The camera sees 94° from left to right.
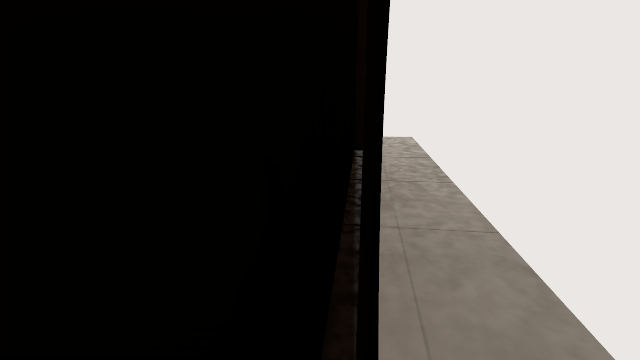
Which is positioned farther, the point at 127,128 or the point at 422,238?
the point at 422,238

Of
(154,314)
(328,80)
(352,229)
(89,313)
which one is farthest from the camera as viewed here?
(352,229)

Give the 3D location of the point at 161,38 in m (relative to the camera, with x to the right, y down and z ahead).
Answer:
(-0.046, -0.041, 0.087)

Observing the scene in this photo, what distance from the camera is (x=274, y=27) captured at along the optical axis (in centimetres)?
19.3

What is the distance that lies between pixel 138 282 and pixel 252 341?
111 millimetres

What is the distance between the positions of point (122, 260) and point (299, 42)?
0.789ft

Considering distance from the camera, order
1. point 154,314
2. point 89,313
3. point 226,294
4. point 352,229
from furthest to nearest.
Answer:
1. point 352,229
2. point 226,294
3. point 154,314
4. point 89,313

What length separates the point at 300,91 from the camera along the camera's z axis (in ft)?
0.91

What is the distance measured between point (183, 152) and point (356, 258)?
0.73 m

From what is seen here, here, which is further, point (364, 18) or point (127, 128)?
point (364, 18)

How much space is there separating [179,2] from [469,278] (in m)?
0.78

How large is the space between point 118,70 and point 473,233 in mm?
1004

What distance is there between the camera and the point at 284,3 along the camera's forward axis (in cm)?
21.4

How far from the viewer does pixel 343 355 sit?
0.51m

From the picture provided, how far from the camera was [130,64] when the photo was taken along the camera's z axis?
0.08 metres

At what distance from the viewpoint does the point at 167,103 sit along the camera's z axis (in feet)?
0.30

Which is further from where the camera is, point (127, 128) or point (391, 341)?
point (391, 341)

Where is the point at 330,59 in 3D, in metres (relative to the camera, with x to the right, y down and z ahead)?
(0.018, -0.203, 0.505)

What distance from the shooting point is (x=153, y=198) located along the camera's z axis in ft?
0.28

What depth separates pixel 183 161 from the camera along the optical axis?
0.10m

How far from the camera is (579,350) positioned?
50.9cm

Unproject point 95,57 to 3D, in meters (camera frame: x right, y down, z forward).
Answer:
(-0.049, -0.027, 0.066)

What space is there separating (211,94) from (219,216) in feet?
0.16
